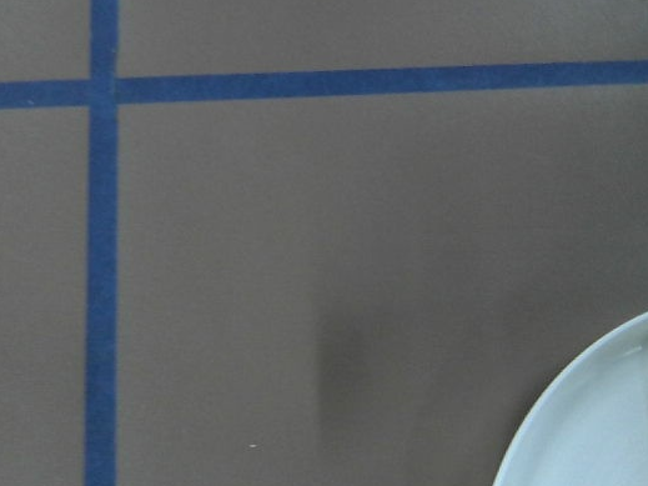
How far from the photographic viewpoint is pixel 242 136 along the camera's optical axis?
0.703 ft

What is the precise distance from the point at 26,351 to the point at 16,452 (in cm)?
3.3

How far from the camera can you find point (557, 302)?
21.1 centimetres

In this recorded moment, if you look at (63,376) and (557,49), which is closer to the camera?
(63,376)

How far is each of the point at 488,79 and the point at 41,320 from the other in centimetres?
18.4

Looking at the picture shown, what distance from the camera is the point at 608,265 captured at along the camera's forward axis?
213 mm

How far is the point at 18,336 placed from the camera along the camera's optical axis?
0.20 m

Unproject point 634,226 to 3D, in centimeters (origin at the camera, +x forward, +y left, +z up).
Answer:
(21.5, -11.8, 0.6)

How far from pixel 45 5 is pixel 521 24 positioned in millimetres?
180

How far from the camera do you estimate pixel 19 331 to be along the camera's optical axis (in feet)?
0.67

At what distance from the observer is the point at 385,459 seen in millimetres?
202

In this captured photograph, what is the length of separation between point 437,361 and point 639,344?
71 millimetres

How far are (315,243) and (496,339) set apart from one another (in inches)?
2.93

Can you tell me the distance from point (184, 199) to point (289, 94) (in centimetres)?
5.5

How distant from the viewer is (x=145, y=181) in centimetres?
21.1

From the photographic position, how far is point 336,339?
0.21 meters

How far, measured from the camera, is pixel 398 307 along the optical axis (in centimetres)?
20.8

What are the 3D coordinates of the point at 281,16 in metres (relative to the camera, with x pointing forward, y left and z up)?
(0.221, 0.016, 0.086)

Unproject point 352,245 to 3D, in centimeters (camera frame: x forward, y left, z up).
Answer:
(21.1, -1.1, -0.1)
